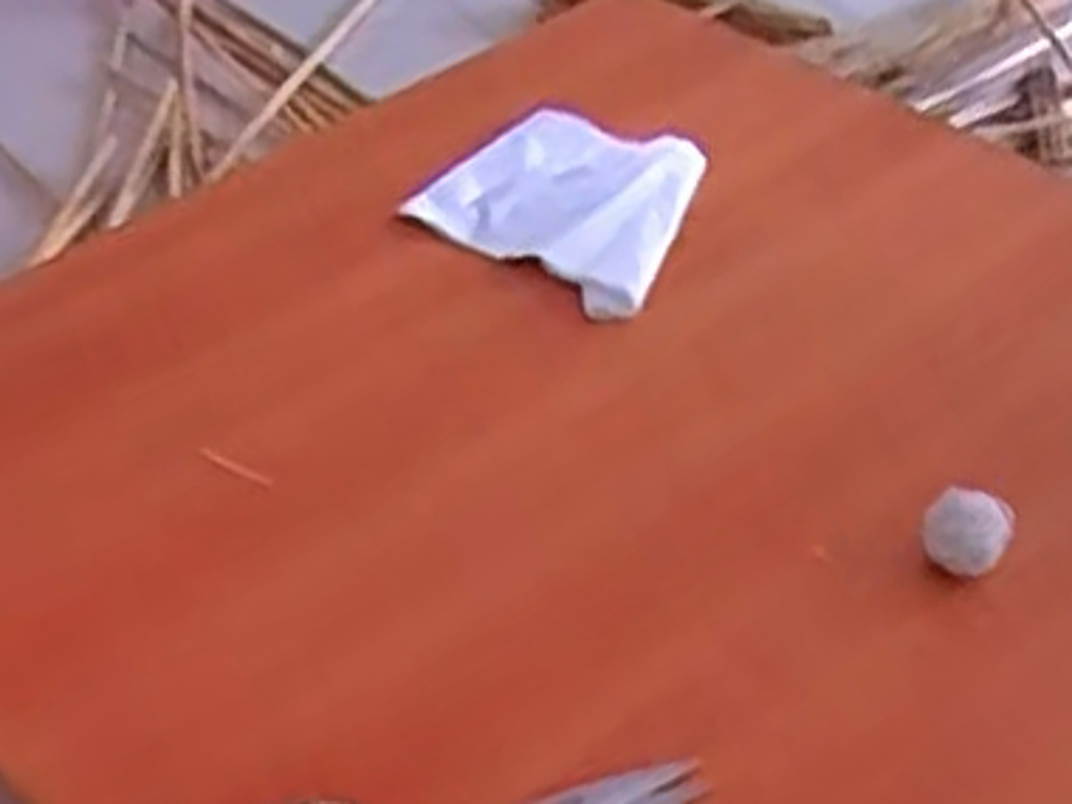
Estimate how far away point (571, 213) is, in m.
0.994
